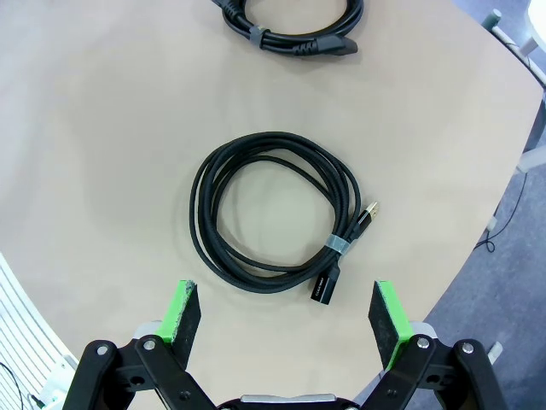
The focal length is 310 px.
Query: Based on this photo, what's the distance between the surface at [402, 134] and the surface at [93, 60], in millimetres?
Result: 351 mm
Query: Depth-wise, the surface at [176, 398] or the surface at [288, 286]: which comes first?
Result: The surface at [176, 398]
Query: What's the z-distance of the surface at [258, 15] from the camera, in millimetres?
Result: 279 mm
Query: What's the camera's distance to the surface at [402, 134], in millimetres?
Result: 260 mm
Query: what depth is the surface at [24, 117] at
I need it in millimetres.
Result: 293 mm
